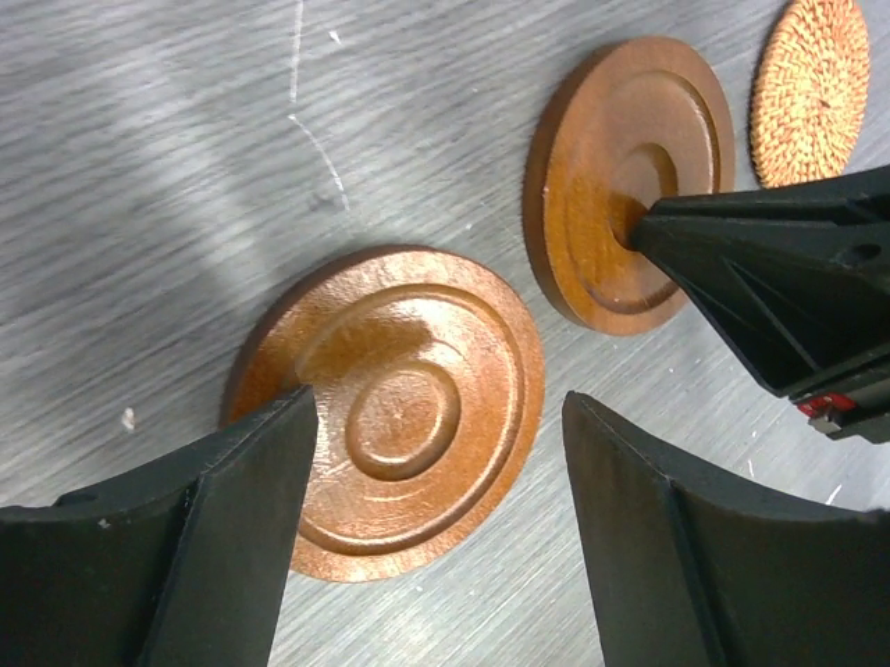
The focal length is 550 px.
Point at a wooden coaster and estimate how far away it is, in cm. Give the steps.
Location: (634, 131)
Edge pixels: (569, 318), (681, 44)
Apparent span = sqrt((681 - 569)^2 + (318 - 44)^2) = 296 px
Actual span: about 10.7 cm
Distance = focal length * actual span / apparent span = 550 * 10.7 / 296 = 19.9 cm
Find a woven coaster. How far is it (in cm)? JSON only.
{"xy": [811, 86], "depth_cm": 25.4}
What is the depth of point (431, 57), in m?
0.156
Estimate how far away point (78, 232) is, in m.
0.121
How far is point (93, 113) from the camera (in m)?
0.117
